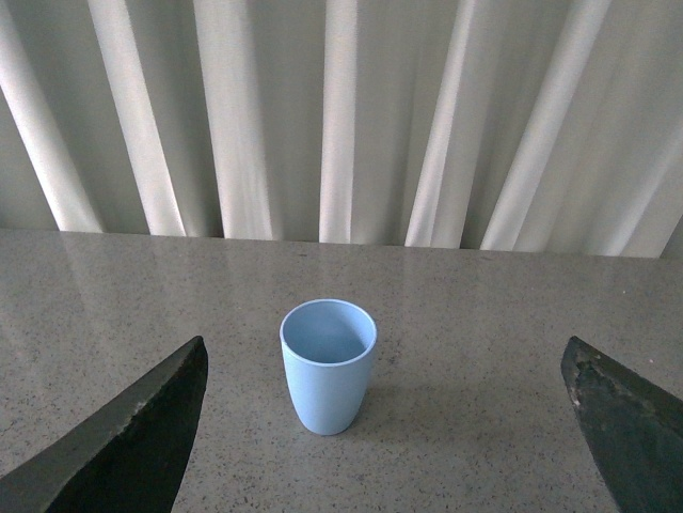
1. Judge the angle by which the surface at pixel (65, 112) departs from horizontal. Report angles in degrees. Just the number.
87
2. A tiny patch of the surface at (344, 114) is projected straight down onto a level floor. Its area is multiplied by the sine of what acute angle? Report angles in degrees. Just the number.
6
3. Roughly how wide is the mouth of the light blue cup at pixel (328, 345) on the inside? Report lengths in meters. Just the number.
0.076
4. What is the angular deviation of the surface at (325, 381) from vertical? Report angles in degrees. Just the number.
7
